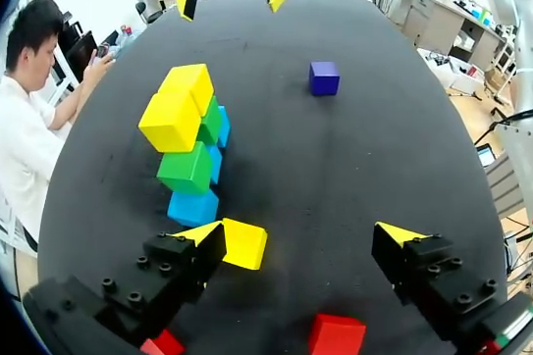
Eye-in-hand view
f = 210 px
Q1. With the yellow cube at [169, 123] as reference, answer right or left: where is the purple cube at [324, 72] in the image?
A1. right

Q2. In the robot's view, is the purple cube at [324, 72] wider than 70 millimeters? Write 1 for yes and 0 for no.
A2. 0

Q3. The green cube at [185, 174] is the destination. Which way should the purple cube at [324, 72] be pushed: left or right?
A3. left

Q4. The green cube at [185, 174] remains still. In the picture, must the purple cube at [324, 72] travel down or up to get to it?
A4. down

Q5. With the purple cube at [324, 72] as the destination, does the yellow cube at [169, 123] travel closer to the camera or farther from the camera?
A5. farther

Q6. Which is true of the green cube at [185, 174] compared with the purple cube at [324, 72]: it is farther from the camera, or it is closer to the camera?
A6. closer

